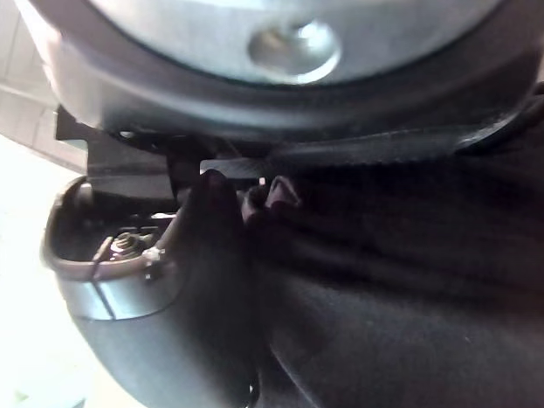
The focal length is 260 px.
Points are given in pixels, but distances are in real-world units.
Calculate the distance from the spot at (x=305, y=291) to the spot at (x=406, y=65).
Approximately 68 mm.
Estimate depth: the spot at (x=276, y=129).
It's 54 mm away.
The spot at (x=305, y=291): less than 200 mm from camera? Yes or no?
yes
